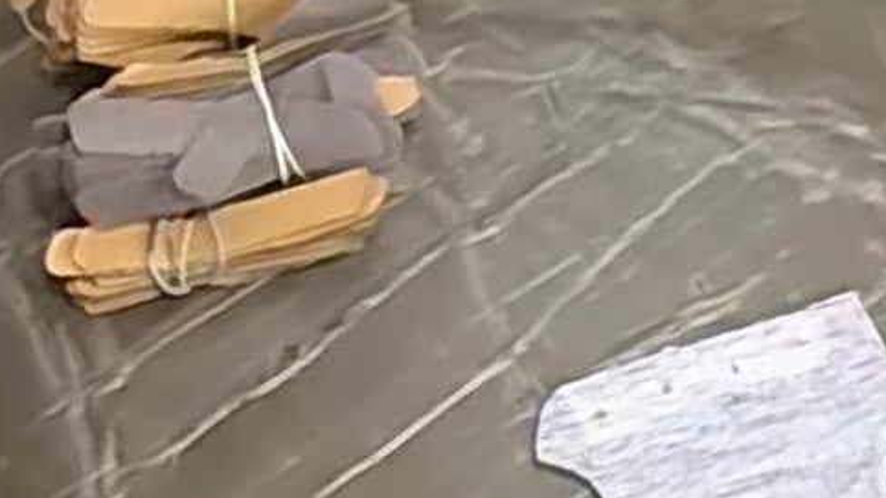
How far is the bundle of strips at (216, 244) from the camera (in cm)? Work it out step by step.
Opposite edges: (45, 271), (388, 203)
Real span ≈ 10.6 cm
Span in the image = sqrt((388 - 45)^2 + (271 - 203)^2) = 350 px
Focal length ≈ 1400 px
Depth = focal length * real span / span in the image = 1400 * 10.6 / 350 = 42.4 cm
